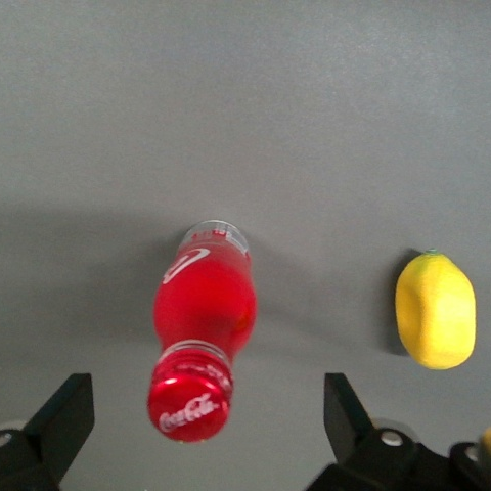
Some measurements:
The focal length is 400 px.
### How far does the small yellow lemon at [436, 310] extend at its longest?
8.2 centimeters.

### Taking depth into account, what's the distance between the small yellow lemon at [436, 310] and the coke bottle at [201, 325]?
18.7 centimeters.

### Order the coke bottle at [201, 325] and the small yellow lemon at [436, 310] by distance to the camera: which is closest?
The coke bottle.

